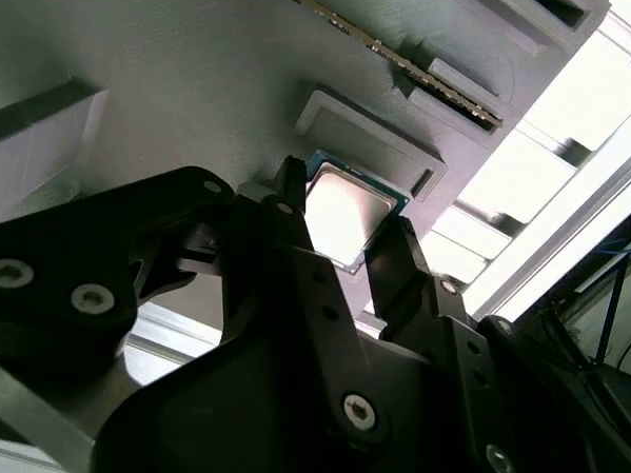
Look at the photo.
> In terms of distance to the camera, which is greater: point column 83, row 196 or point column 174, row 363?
point column 174, row 363
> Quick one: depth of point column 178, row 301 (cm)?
21.0cm.
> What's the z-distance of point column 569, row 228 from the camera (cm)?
Around 19.2cm.
